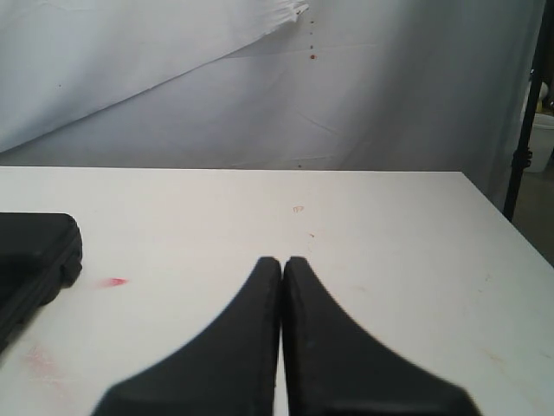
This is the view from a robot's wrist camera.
more distant: the spot at (93, 369) or the spot at (420, 243): the spot at (420, 243)
the spot at (486, 257) distance from viewpoint: 50 cm
the spot at (525, 343) distance from lens: 38 cm
viewer distance to the spot at (421, 119): 99 cm
real distance the spot at (421, 119) to the spot at (399, 320): 68 cm
the spot at (399, 320) depth from viewpoint: 41 cm
the spot at (537, 314) depth from viewpoint: 42 cm
